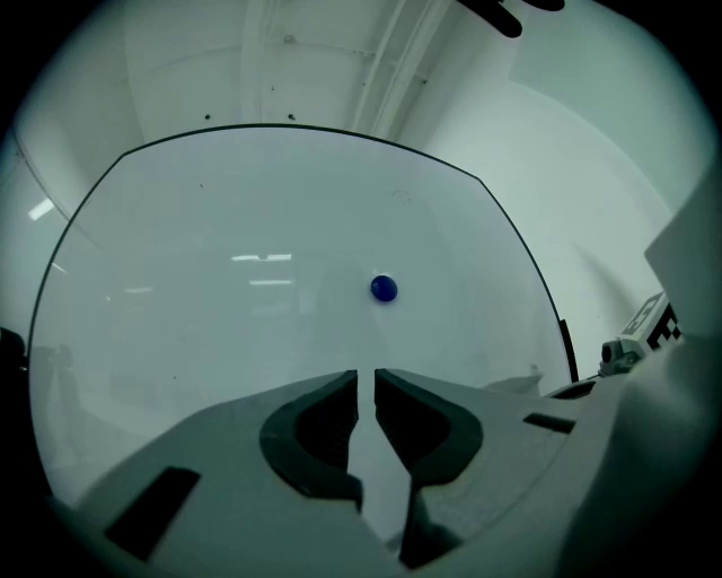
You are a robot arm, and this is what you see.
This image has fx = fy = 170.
How far from the camera would you say the spot at column 384, row 259 is? (in meters) Return JSON.
Answer:
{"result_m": 0.201}
Estimate depth: the spot at column 456, row 247. (in meters) Return JSON.
Answer:
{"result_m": 0.259}
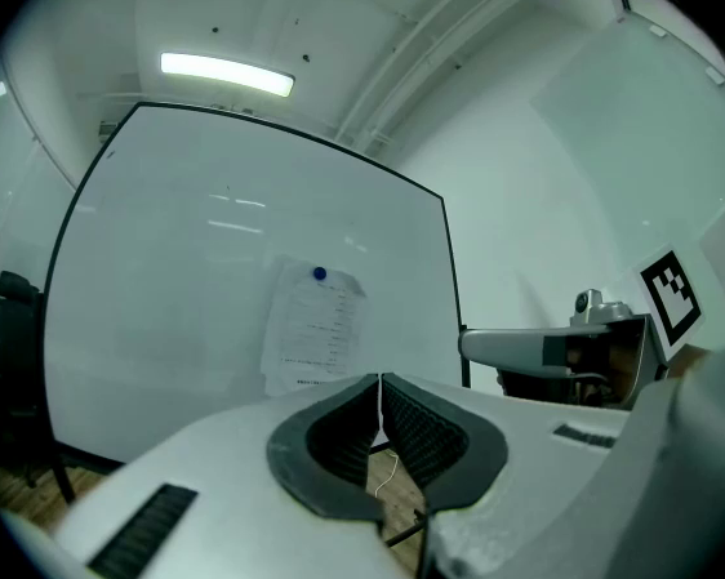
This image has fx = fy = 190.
How far from the camera would you say the spot at column 356, row 226 is? (in meters) Return JSON.
Answer:
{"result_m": 0.540}
Estimate depth: the spot at column 403, row 356. (in meters) Return JSON.
Answer:
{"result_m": 0.535}
